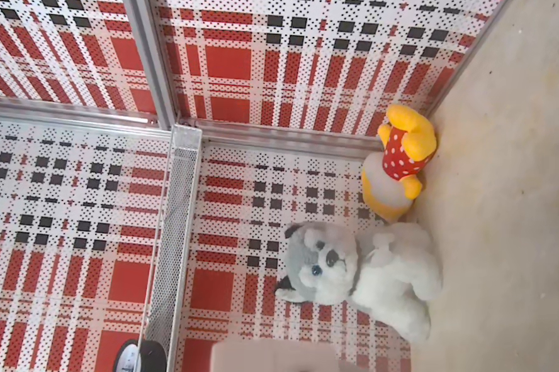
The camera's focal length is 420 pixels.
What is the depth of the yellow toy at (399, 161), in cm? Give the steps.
Real size ~ 16.6 cm
Edges: (376, 213), (420, 114)
Apparent size = sqrt((420 - 376)**2 + (213 - 114)**2) = 108 px
Depth = focal length * real size / apparent size = 420 * 16.6 / 108 = 64.6 cm
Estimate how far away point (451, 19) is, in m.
0.590
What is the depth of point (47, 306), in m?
0.729
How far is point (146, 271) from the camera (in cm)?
76.1
